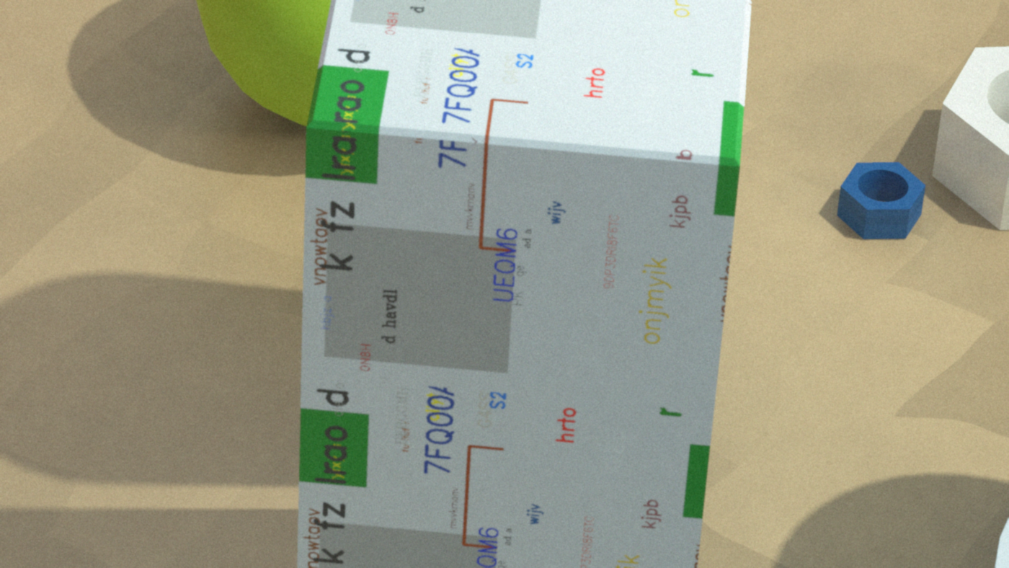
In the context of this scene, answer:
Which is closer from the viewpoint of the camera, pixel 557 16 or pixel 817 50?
pixel 557 16

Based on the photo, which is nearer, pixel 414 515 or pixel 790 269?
pixel 414 515

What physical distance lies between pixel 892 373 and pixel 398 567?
263 mm

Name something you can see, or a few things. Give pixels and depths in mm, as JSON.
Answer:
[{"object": "nut", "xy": [883, 188], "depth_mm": 910}]

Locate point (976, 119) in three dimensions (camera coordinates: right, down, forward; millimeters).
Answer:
(101, -35, 903)

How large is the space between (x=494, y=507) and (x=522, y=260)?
4.8 centimetres

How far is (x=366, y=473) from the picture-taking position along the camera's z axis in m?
0.614

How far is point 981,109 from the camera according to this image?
2.971ft

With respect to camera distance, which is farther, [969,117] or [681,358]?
[969,117]

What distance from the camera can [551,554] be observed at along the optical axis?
2.039ft

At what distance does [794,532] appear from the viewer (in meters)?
0.832

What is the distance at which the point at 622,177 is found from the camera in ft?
1.885

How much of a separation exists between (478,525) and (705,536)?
0.708 feet

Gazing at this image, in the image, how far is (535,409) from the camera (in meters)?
0.603

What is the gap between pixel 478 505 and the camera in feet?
2.022

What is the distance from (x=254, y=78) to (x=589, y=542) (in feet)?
0.976

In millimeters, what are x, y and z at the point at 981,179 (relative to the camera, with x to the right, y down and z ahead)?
(103, -23, 905)

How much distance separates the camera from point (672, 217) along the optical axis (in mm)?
578
